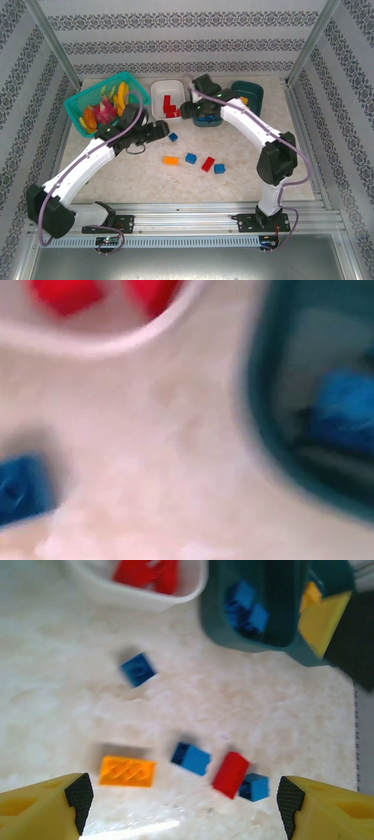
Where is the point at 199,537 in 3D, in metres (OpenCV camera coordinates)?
(0.005, 0.058, 0.271)

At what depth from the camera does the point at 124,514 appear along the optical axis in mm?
274

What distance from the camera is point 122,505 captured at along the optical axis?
0.275 meters

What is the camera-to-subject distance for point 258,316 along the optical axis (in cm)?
21.1

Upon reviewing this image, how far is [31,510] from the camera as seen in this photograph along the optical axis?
0.842ft

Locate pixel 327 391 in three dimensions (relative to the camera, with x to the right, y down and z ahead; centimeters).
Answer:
(6.1, -1.3, 25.0)

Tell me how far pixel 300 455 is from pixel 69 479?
11.6 centimetres

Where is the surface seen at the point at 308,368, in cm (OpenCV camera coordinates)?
(5.8, -2.5, 27.1)

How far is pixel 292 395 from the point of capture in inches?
10.63

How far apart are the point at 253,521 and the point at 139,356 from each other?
0.100 meters

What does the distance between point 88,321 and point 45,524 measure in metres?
0.111

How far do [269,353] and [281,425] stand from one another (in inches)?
1.51

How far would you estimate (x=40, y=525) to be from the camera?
0.277 m

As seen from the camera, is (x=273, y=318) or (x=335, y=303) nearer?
(x=273, y=318)

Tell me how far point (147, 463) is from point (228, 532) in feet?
0.170

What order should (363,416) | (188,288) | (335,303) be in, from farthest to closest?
(335,303), (363,416), (188,288)

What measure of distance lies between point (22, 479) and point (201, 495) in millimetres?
90

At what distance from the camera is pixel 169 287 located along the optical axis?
257 millimetres

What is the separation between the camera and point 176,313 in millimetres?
213

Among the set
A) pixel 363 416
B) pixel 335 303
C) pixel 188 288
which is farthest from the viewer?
pixel 335 303

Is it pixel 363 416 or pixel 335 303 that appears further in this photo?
pixel 335 303

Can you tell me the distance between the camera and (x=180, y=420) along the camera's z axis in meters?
0.276

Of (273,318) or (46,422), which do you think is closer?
(273,318)
